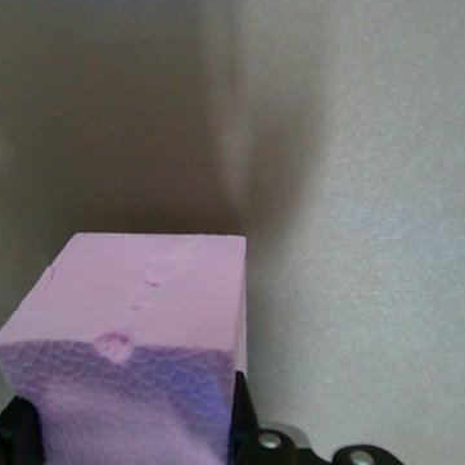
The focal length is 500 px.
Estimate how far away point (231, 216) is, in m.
0.175
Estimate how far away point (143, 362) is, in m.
0.116
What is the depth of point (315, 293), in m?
0.181
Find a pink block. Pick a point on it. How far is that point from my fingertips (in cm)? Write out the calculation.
Where the fingertips would meet: pixel (138, 412), depth ≈ 16.4 cm
Pink block: pixel (123, 343), depth ≈ 11.8 cm
Forward = object depth - fingertip depth = 11.8 - 16.4 = -4.6 cm
Right of the fingertips ≈ -0.1 cm
Down from the fingertips ≈ -3.4 cm
Straight-line distance = sqrt(forward^2 + right^2 + down^2) = sqrt((-4.6)^2 + (-0.1)^2 + (-3.4)^2) = 5.7 cm
